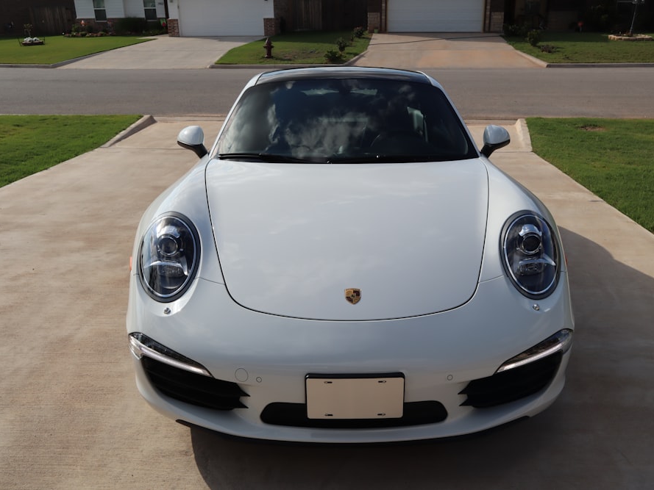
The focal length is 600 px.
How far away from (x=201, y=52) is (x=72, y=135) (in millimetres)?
16009

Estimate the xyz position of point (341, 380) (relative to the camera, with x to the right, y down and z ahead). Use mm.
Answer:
(49, 454, 2009)

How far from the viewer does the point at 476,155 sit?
3.24m

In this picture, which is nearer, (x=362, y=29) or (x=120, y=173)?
(x=120, y=173)

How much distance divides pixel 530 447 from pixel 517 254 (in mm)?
793

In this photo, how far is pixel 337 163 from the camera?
3097mm

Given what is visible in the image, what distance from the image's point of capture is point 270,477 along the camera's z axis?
2.31 m

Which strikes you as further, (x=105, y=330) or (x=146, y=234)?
(x=105, y=330)

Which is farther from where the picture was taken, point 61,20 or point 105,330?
point 61,20

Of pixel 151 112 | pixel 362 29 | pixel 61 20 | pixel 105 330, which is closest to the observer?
pixel 105 330

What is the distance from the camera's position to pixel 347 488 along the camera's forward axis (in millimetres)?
2251

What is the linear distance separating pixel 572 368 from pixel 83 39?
1309 inches

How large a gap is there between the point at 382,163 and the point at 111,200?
3.54 m

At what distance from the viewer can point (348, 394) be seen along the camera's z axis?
202cm

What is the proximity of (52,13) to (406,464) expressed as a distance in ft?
139

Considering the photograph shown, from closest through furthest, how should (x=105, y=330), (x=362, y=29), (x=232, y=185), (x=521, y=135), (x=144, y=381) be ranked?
(x=144, y=381)
(x=232, y=185)
(x=105, y=330)
(x=521, y=135)
(x=362, y=29)

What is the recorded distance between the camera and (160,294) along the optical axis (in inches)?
92.2

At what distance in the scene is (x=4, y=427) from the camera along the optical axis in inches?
104

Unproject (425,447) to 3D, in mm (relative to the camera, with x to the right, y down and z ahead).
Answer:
(405, 834, 2465)

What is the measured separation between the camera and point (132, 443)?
253 cm

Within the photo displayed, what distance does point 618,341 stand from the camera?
318 cm

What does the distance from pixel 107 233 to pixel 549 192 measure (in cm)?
402

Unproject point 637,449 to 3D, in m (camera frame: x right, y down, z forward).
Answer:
(1.26, 0.83, 2.40)
